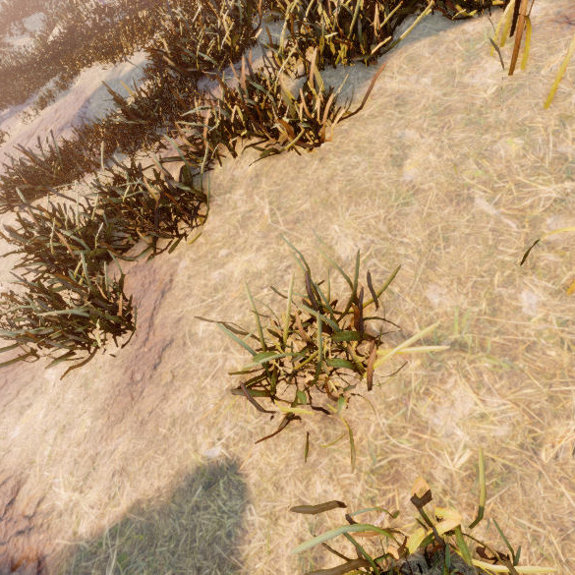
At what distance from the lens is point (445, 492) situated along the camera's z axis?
2.83 metres

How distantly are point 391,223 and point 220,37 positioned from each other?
269 inches

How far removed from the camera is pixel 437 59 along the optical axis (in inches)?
208

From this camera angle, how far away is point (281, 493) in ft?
10.7

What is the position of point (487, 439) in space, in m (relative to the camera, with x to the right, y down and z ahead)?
(1.83, 1.40, 2.91)

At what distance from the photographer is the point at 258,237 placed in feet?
17.0

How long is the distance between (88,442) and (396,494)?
4025mm

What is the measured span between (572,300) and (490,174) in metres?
1.86

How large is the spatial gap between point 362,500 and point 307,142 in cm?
539

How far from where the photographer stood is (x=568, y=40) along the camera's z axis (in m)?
4.47

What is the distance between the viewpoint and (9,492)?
14.1 feet

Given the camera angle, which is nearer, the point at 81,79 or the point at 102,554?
the point at 102,554

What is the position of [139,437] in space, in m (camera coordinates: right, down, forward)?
(-1.95, 1.98, 4.16)

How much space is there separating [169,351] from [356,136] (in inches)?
182

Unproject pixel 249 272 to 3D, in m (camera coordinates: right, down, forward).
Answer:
(-0.60, -0.24, 4.93)

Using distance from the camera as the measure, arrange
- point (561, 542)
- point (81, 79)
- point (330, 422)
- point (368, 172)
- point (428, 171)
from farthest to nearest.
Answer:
point (81, 79) → point (368, 172) → point (428, 171) → point (330, 422) → point (561, 542)

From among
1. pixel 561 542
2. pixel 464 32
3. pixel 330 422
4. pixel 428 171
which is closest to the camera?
pixel 561 542

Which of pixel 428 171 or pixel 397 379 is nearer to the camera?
pixel 397 379

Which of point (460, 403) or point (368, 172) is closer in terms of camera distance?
point (460, 403)

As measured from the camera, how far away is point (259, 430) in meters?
3.68

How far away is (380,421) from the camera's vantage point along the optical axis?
329 centimetres

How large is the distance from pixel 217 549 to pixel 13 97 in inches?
767

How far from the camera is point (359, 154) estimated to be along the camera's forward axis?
5.09 meters
